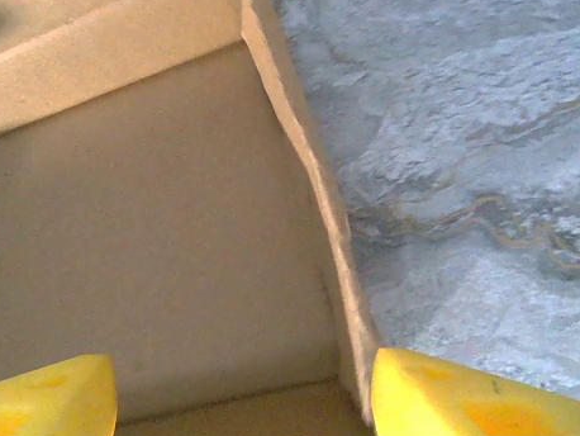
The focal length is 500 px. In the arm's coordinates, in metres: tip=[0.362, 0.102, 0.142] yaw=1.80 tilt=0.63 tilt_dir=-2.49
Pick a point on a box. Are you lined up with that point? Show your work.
Box: at (80, 165)
Where the gripper would land if lowered straight down: (325, 305)
Offset right in the image ~ -0.115 m
Offset up in the image ~ 0.066 m
Image right, in the arm's axes = (cos(yaw), sin(yaw)) = (cos(1.80), sin(1.80)) = (-0.227, 0.974)
Image up, in the arm's axes = (-sin(yaw), cos(yaw)) = (-0.974, -0.227)
Move = offset right * image right + offset up * image up = -0.115 * (-0.227, 0.974) + 0.066 * (-0.974, -0.227) = (-0.038, -0.127) m
New position = tip + move = (0.362, 0.102) + (-0.038, -0.127) = (0.324, -0.025) m
Length of the move = sqrt((-0.038)**2 + (-0.127)**2) = 0.133 m
Lined up (within 0.02 m)? 0.133 >= 0.02, so no
